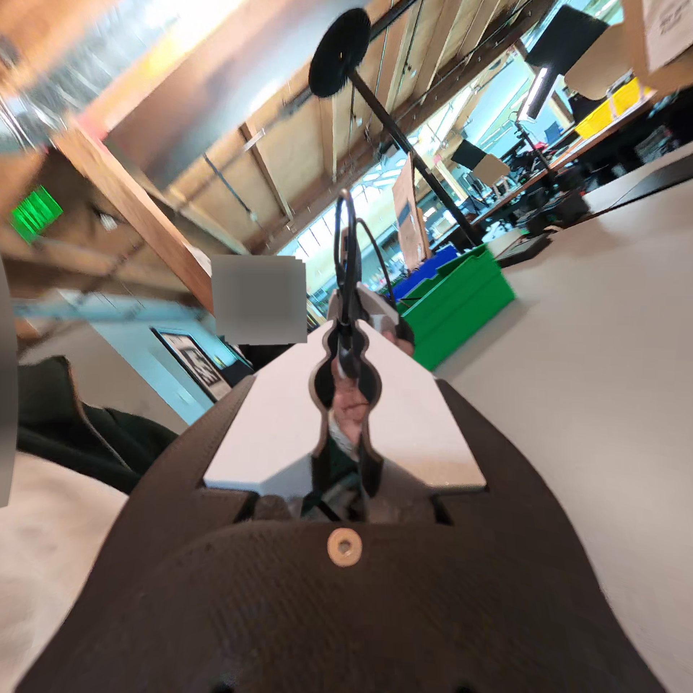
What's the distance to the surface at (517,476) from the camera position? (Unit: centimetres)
Maybe 6.6cm.
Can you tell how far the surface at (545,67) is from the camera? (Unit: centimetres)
152.7cm.
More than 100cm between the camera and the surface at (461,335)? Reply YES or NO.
NO
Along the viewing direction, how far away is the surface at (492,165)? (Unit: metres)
The surface at (492,165) sits about 2.417m away.
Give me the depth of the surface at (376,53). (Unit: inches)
I'd say 167.6in.
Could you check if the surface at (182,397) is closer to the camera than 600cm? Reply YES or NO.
YES
